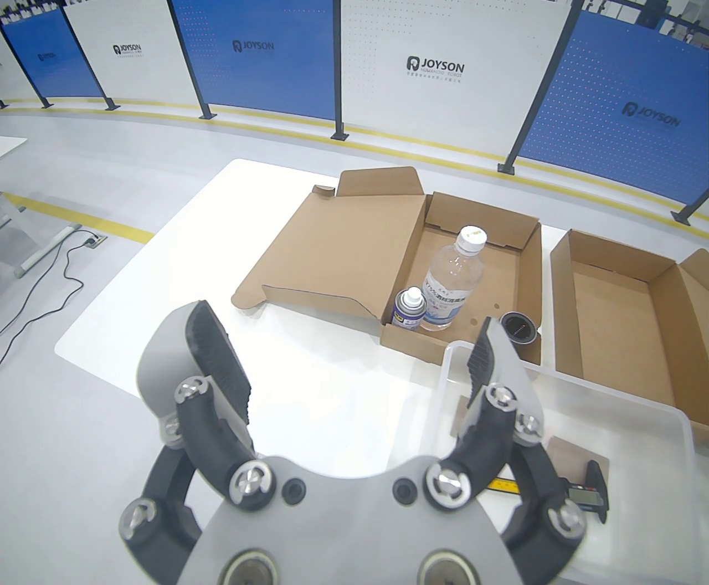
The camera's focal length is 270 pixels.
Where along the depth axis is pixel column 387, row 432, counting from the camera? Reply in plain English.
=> 0.35 metres or so.
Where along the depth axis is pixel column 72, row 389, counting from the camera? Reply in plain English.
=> 1.11 metres or so.
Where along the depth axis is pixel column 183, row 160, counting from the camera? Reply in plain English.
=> 2.16 metres or so.
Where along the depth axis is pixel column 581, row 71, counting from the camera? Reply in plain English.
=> 1.50 metres or so.
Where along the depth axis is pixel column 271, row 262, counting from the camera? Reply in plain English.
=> 0.50 metres or so.
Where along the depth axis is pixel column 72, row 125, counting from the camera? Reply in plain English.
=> 2.67 metres or so.
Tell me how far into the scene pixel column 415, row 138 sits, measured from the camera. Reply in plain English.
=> Roughly 2.25 metres.
